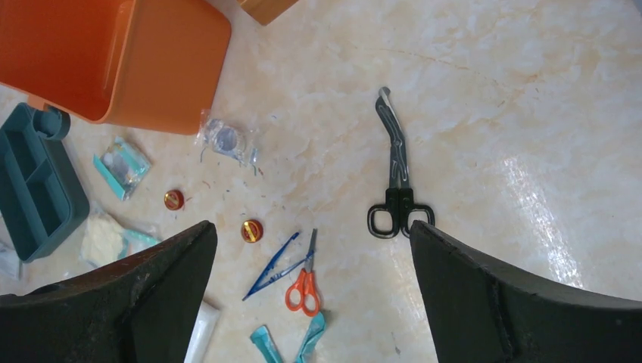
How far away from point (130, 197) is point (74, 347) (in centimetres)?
44.2

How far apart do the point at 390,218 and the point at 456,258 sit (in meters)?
0.216

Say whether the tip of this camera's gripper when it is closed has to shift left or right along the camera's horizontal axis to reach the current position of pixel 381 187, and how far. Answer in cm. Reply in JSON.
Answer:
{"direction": "right", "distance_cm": 6.2}

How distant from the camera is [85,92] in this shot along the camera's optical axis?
17.35 inches

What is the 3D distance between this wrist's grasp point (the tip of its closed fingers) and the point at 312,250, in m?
0.200

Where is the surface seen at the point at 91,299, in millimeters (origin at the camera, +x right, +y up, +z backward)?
(-48, -24, -67)

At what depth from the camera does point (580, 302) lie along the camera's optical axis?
0.060m

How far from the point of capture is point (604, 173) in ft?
0.826

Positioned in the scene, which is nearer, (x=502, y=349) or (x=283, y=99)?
(x=502, y=349)

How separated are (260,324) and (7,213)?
1.571 feet

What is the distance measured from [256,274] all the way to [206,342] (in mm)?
118

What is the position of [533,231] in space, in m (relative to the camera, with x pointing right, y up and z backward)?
(0.176, -0.040, -0.270)

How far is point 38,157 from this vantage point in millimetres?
525

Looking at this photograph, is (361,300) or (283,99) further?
(283,99)

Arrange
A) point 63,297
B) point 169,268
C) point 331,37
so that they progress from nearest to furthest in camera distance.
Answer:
point 63,297, point 169,268, point 331,37

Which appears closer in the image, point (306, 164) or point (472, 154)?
point (472, 154)

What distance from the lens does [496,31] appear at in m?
0.280

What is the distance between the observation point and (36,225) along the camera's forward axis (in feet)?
1.734

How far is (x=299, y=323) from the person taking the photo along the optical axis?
0.352 m

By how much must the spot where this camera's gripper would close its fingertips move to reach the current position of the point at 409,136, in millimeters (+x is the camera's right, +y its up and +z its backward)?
(87, 65, -159)

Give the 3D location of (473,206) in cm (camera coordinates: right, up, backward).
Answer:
(13.4, -2.0, -28.7)

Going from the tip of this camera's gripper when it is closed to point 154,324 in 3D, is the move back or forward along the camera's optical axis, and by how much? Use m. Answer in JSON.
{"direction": "back", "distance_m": 0.057}

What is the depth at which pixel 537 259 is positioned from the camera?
269 mm

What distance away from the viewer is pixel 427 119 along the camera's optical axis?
0.990ft

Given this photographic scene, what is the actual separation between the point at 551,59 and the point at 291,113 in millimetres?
239

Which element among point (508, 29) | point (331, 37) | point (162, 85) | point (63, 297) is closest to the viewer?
point (63, 297)

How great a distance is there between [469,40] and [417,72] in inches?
2.00
